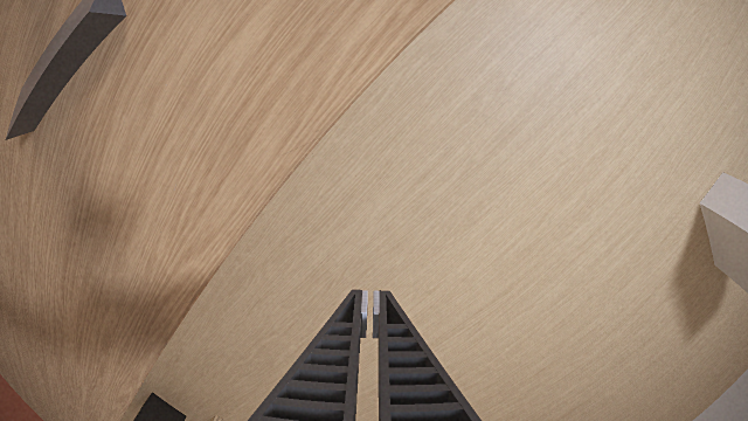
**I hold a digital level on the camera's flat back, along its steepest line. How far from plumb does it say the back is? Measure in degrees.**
68

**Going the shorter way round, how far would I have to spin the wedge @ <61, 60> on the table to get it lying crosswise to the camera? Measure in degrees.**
23

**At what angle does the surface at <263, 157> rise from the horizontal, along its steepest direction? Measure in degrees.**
0

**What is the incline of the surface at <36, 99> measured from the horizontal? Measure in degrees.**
90

